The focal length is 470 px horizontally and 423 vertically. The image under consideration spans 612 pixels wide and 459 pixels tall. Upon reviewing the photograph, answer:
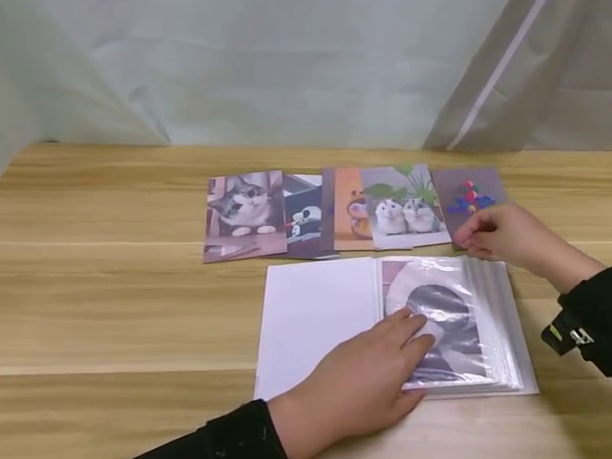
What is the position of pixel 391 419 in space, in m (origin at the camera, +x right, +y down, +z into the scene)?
(0.077, 0.187, 0.434)

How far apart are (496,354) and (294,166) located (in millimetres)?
393

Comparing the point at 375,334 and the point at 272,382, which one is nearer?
the point at 375,334

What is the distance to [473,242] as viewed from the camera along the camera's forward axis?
52.9 cm

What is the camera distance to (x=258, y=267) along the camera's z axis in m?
0.60

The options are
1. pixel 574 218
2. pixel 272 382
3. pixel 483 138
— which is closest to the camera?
pixel 272 382

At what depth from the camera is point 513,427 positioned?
470mm

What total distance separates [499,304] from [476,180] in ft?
0.72

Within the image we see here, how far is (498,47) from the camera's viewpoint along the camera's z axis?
520 mm

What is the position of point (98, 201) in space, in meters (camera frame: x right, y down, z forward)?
(-0.276, -0.044, 0.689)

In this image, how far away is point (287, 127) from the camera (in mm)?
695

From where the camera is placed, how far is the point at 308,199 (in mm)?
662

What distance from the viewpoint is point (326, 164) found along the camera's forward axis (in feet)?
2.29

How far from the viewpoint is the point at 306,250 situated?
60.8cm

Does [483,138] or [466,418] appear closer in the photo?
[466,418]

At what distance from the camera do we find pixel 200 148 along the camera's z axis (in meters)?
0.74

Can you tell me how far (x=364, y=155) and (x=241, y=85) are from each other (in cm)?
20.8

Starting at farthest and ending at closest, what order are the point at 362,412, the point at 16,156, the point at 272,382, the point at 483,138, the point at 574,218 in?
the point at 16,156, the point at 483,138, the point at 574,218, the point at 272,382, the point at 362,412

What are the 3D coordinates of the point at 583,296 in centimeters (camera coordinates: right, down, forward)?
(25.3, 7.0, 40.4)

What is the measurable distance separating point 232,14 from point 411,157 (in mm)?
331

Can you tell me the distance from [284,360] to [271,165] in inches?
12.34

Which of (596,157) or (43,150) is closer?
(596,157)

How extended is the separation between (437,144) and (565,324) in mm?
372
